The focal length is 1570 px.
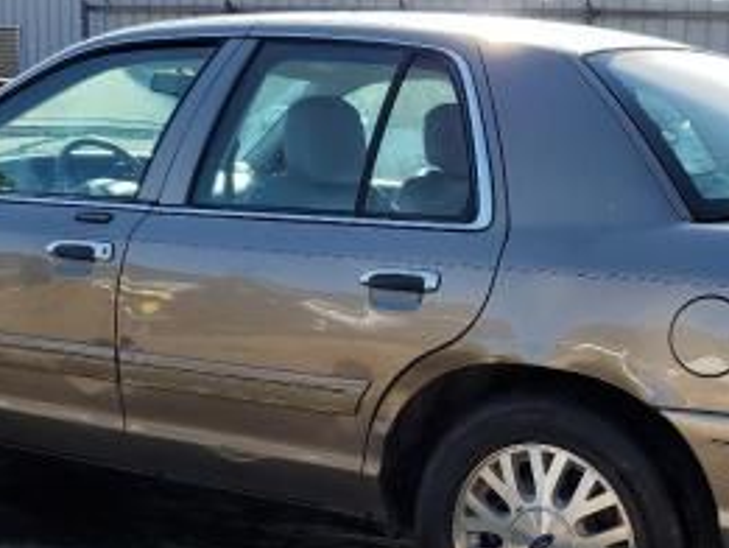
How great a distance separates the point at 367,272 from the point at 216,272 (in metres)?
0.48

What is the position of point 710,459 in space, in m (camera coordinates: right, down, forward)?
(0.80, 0.43, 3.56)

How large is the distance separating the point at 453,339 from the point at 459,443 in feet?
0.88

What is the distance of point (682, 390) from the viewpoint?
3.58 m

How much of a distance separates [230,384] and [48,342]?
2.27 feet

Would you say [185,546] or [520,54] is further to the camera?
[185,546]

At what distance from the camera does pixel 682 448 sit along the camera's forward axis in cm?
369

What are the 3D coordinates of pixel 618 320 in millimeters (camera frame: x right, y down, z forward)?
(594, 107, 3656)

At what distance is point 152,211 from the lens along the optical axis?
4522 millimetres

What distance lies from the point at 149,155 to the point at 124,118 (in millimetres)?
231

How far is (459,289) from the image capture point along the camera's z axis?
390 centimetres

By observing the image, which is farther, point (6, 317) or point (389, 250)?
point (6, 317)

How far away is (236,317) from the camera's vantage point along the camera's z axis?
427 centimetres

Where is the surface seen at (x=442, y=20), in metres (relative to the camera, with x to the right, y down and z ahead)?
(0.22, -0.69, 4.40)

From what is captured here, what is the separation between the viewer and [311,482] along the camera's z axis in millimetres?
4276

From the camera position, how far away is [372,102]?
14.1 ft

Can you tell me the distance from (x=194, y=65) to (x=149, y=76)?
0.61 feet

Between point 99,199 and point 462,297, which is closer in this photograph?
point 462,297

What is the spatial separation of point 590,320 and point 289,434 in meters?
0.98

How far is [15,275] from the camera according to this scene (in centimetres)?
475

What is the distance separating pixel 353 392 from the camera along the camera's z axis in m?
4.09
